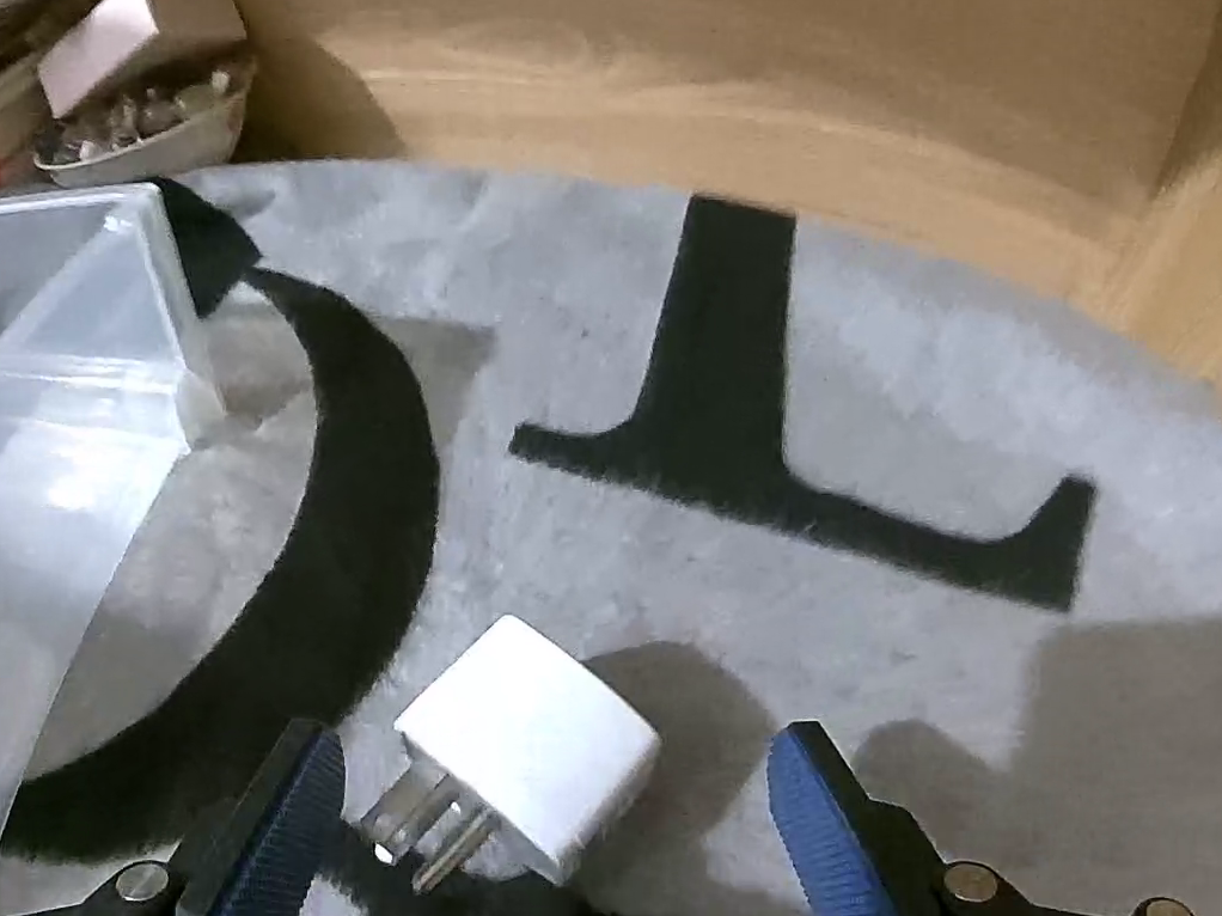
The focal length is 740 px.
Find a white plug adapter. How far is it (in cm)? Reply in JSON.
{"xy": [515, 739], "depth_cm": 11.4}
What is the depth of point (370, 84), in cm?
29.0
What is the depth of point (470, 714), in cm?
11.6
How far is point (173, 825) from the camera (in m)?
0.131
